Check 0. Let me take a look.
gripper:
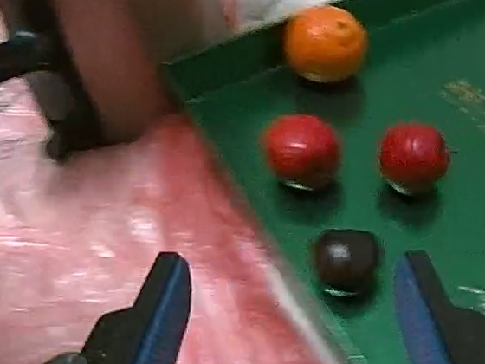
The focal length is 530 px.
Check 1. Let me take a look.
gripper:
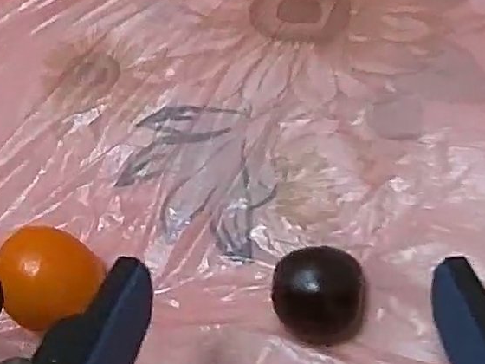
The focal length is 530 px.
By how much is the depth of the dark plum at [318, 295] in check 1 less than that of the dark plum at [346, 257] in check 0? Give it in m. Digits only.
0.056
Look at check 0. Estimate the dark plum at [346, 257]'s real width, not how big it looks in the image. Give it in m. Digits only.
0.026
